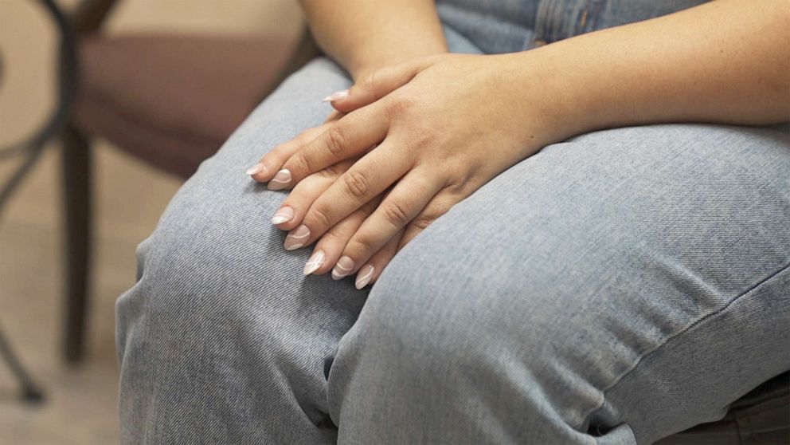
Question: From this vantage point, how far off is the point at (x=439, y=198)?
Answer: 1051 millimeters

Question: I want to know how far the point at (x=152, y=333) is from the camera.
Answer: 1032 millimeters

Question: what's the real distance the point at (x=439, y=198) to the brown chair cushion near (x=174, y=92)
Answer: 916 millimeters

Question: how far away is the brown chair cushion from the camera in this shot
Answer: 1872 millimeters

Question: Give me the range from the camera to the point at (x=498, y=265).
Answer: 936 millimeters

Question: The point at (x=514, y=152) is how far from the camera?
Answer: 1054 millimeters

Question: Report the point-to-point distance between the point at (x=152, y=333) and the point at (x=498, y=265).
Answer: 297 millimeters

